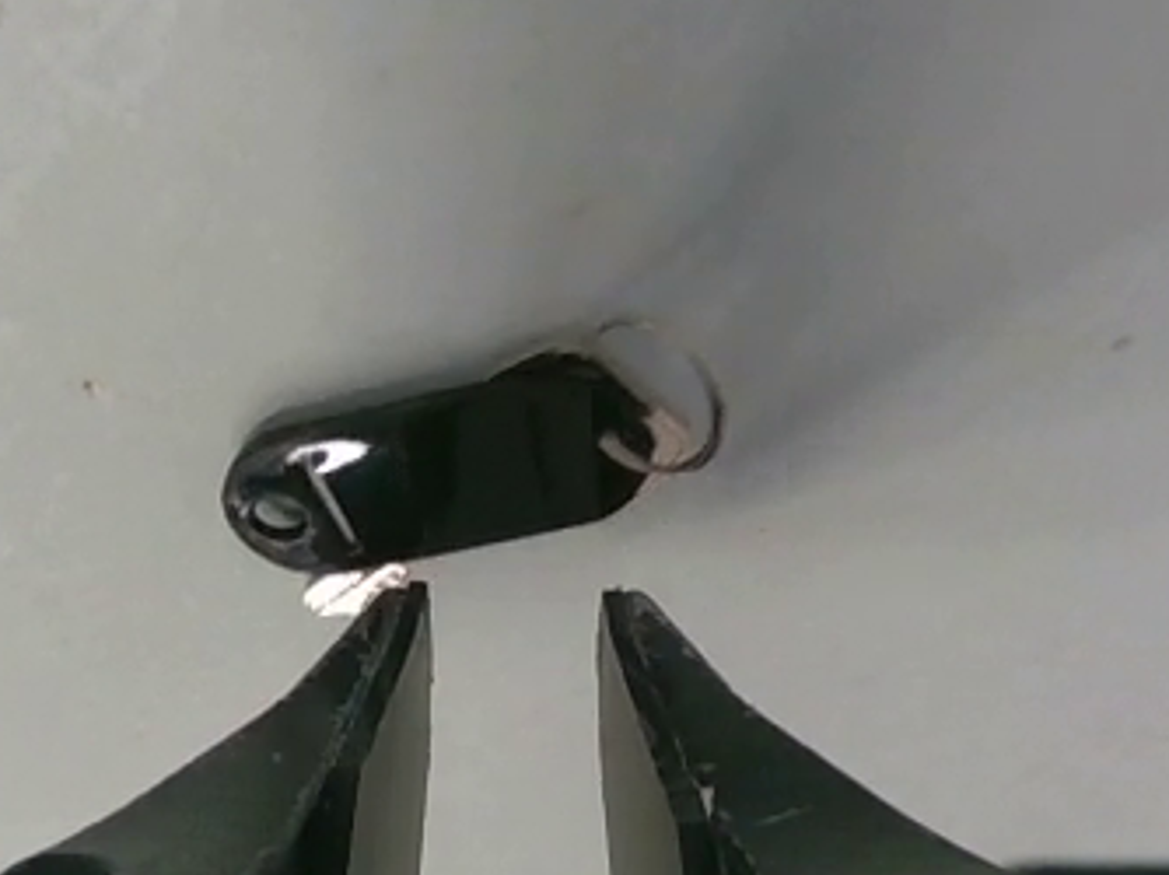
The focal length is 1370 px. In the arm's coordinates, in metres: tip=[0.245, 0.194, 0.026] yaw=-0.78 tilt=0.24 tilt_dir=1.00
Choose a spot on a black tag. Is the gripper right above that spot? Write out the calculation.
Black tag: pixel (442, 463)
Spot straight below the gripper: (516, 553)
Gap right in the image ≈ -0.008 m
Gap up in the image ≈ 0.013 m
Image right, in the arm's axes = (cos(yaw), sin(yaw)) = (cos(-0.78), sin(-0.78)) = (0.711, -0.703)
Image up, in the arm's axes = (-sin(yaw), cos(yaw)) = (0.703, 0.711)
Move = gap right * image right + gap up * image up = -0.008 * (0.711, -0.703) + 0.013 * (0.703, 0.711) = (0.003, 0.015) m
Target = tip + move = (0.245, 0.194) + (0.003, 0.015) = (0.248, 0.209) m
Distance to move = sqrt(0.003^2 + 0.015^2) = 0.015 m
Lined up (within 0.02 m)? 0.015 < 0.02, so yes
